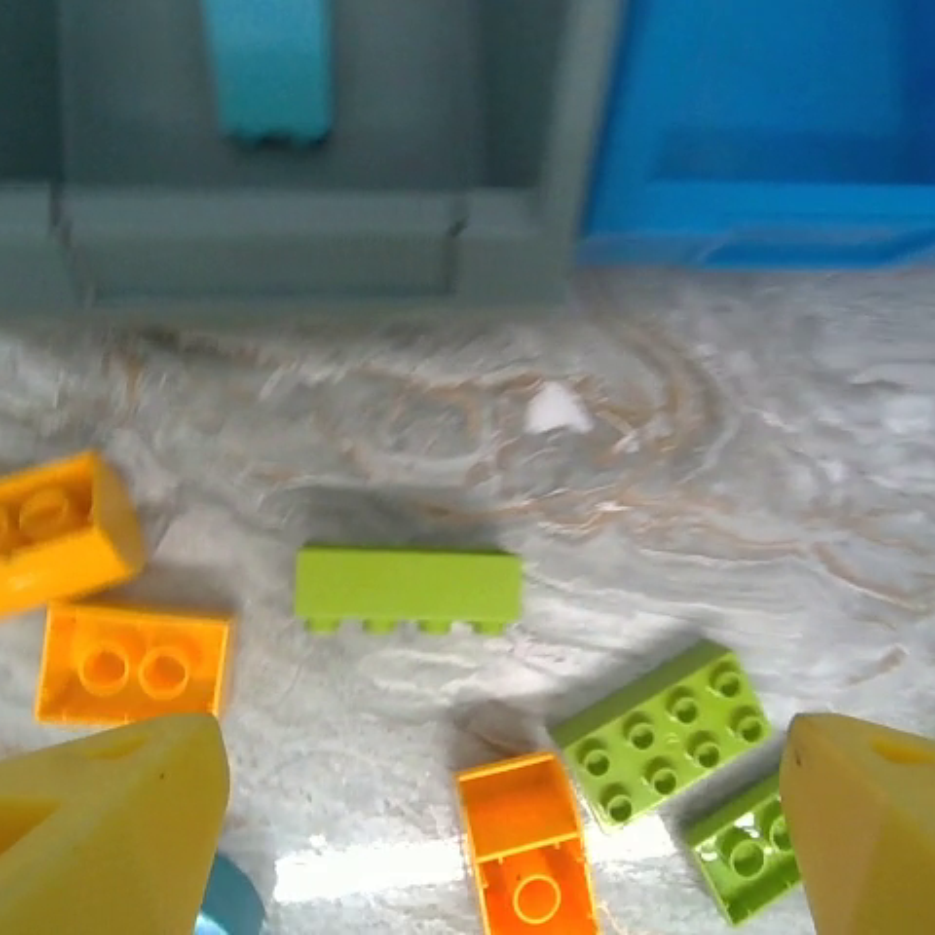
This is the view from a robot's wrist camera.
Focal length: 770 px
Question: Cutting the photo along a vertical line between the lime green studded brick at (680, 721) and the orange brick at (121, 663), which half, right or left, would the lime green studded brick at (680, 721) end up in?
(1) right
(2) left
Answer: 1

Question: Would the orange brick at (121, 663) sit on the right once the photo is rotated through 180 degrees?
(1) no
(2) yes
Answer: 2

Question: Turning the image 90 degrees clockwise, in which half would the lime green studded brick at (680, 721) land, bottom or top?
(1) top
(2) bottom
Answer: 2

